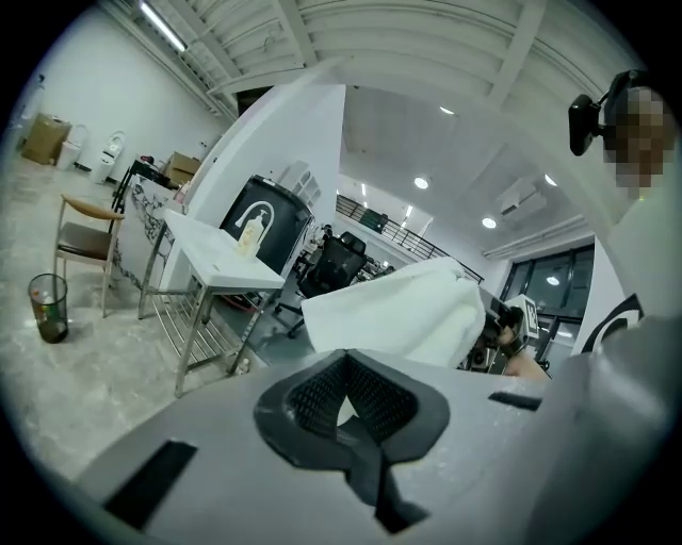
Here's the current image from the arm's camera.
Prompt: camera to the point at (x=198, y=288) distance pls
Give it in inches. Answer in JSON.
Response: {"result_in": 41.1}

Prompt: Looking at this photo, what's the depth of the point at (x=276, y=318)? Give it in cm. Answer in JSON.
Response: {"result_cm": 144.1}

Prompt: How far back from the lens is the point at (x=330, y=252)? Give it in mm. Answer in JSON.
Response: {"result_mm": 1818}

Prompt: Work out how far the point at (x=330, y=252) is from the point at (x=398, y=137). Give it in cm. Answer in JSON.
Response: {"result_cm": 540.9}

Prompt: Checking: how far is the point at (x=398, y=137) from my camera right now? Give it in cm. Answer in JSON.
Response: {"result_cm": 441.8}

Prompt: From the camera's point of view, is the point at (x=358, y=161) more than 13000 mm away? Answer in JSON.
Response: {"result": false}

